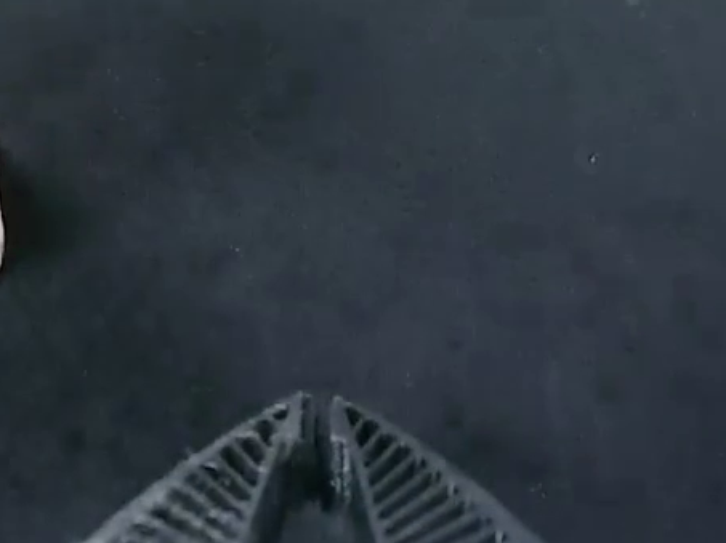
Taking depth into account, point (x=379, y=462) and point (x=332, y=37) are 17.2 centimeters apart.
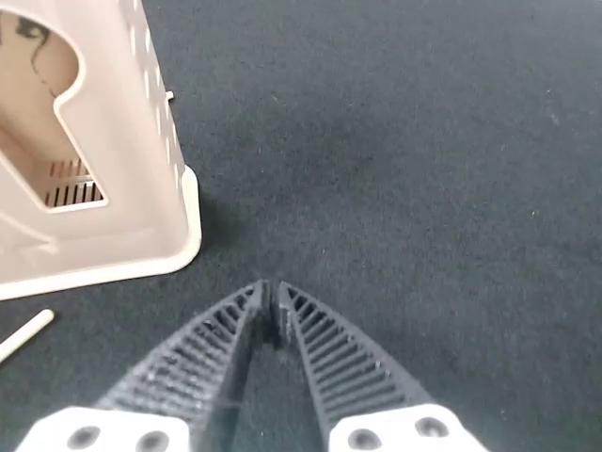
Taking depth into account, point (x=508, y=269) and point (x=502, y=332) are 3.3 centimeters apart.
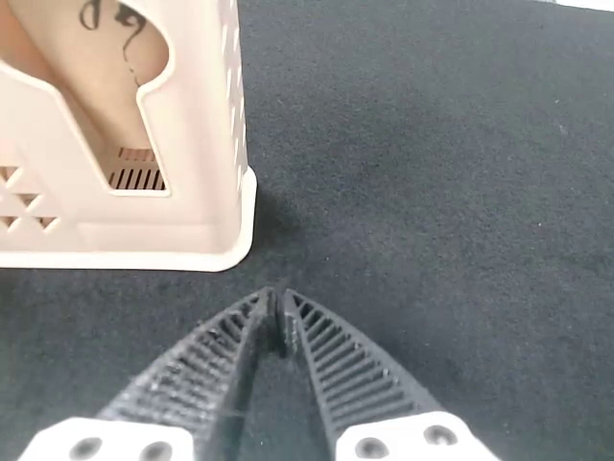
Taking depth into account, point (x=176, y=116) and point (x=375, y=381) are 9.6 centimeters apart.
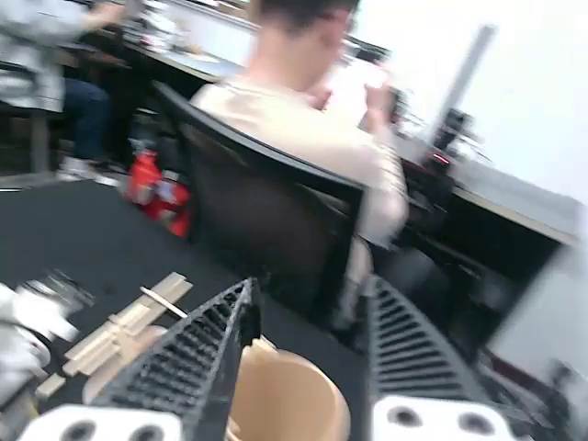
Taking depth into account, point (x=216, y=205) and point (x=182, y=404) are 68.8 centimeters apart.
